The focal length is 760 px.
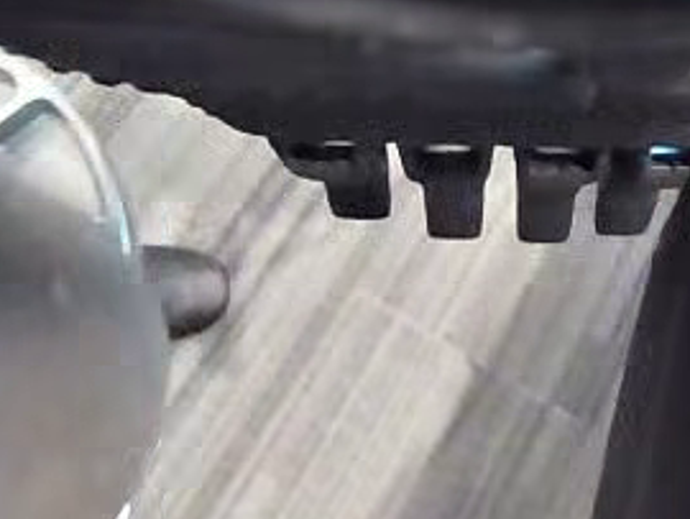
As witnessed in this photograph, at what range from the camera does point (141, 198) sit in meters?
0.60

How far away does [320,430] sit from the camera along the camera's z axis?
584 millimetres

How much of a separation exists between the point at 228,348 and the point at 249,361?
0.68 inches

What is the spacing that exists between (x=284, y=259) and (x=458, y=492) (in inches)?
8.87

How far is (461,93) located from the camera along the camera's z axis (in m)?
0.07

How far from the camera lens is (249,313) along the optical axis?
0.59m

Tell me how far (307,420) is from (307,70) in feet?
1.76

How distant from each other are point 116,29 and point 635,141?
46mm

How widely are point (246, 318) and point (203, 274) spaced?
4.5 cm

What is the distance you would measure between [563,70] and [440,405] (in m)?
0.56

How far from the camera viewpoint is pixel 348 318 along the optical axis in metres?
0.60

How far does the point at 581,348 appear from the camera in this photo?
0.62m

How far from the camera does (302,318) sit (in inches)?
23.46

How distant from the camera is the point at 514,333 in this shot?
2.006ft

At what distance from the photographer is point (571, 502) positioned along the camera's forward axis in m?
0.59

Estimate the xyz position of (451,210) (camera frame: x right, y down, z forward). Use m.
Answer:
(0.017, -0.008, 0.124)

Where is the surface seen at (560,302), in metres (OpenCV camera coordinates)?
(0.181, 0.037, 0.620)

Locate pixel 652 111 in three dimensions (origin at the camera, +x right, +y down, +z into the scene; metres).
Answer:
(0.027, -0.013, 0.064)
